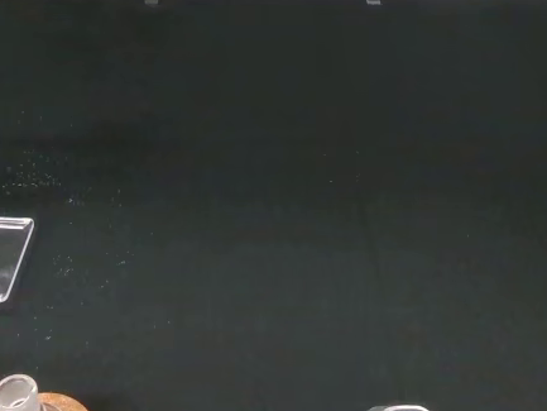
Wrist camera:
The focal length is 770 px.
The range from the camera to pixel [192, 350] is 24 in.
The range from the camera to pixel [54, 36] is 37 in.
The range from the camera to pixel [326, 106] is 34 in.
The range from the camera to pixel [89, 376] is 23 in.
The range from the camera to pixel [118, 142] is 31 in.
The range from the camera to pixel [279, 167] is 30 in.
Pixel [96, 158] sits 30 in from the camera.
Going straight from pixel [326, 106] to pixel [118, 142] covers 9 in.
